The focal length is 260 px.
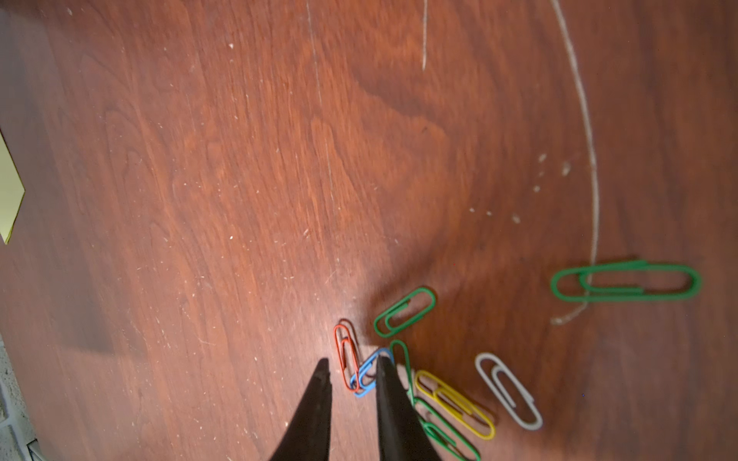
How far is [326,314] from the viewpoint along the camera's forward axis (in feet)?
0.365

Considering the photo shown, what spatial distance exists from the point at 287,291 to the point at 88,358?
0.978ft

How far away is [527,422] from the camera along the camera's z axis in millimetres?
82

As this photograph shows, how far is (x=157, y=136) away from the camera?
144 mm

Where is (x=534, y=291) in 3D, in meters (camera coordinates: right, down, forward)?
(0.052, 0.018, 0.075)

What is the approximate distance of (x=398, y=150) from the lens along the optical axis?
0.085 meters

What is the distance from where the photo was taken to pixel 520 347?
3.11 inches

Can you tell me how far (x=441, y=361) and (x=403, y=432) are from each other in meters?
0.034

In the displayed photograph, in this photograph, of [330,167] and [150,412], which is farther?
[150,412]

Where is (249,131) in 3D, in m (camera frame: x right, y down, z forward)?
(-0.047, -0.038, 0.113)

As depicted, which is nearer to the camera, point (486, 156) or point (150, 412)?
point (486, 156)

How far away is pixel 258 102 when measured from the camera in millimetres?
108

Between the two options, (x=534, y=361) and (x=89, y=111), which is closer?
(x=534, y=361)

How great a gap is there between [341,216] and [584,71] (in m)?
0.078

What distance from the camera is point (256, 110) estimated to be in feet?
0.359

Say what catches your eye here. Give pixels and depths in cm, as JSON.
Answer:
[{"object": "red paperclip", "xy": [347, 355], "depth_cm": 11.0}]

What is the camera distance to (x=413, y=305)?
0.092m

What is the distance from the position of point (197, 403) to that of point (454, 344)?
0.606 feet
